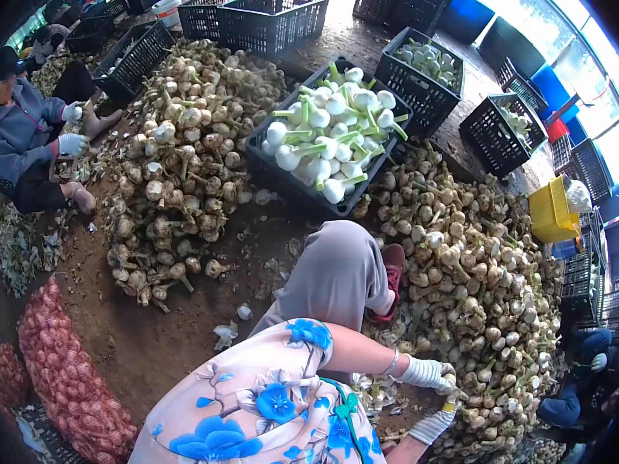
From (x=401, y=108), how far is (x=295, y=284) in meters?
0.614

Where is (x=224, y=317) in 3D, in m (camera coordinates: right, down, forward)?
(-0.261, 0.267, 0.671)

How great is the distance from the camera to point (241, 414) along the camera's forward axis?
4.54 inches

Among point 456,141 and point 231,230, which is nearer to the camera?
point 231,230

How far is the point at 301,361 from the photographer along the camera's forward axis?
22.6 centimetres

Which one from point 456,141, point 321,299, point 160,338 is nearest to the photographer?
point 321,299

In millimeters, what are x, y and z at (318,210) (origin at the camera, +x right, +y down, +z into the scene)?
(30, -70, 775)

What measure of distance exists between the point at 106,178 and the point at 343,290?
1069 millimetres

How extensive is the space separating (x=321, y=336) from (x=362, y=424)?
0.134m

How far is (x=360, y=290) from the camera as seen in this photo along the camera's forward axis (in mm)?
354

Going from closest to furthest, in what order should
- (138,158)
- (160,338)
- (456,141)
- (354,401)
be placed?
(354,401), (138,158), (160,338), (456,141)

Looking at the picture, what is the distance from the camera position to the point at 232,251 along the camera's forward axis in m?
0.722

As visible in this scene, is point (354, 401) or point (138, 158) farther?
point (138, 158)

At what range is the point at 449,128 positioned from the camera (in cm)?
84.4

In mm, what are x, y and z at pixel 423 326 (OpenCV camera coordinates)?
(403, 330, 718)

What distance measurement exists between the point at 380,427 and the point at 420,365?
1.874 feet

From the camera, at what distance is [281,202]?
2.529 feet

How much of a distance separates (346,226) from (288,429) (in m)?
0.283

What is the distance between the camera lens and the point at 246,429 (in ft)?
0.347

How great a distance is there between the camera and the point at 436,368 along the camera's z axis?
13.26 inches

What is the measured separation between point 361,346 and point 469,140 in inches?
40.16

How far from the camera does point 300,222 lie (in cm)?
76.3
